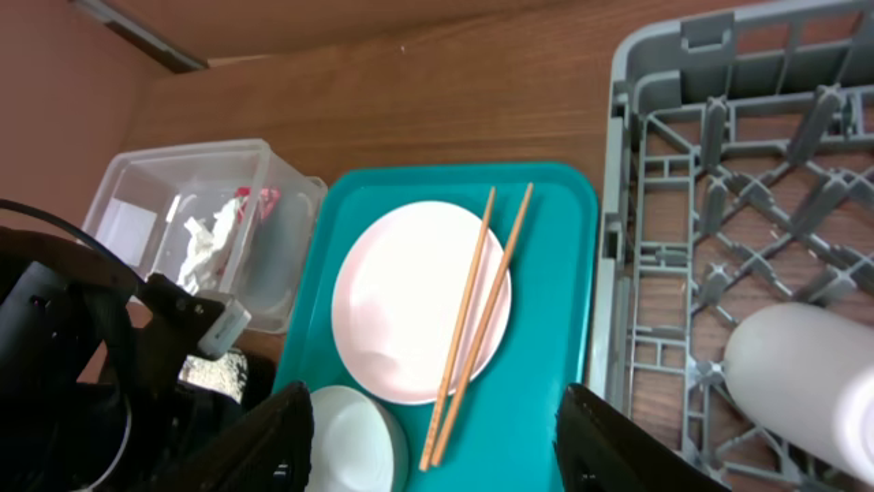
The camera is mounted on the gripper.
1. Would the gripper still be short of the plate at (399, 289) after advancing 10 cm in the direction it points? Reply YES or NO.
YES.
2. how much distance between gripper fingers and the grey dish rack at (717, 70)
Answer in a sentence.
The separation between the fingertips and the grey dish rack at (717, 70) measures 336 mm.
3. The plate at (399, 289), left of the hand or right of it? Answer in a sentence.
With respect to the fingers, the plate at (399, 289) is located on the left.
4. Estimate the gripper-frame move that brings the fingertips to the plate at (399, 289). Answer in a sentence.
Measured from the fingertips in gripper coordinates, the plate at (399, 289) lies 35 mm to the left, 148 mm down and 304 mm forward.
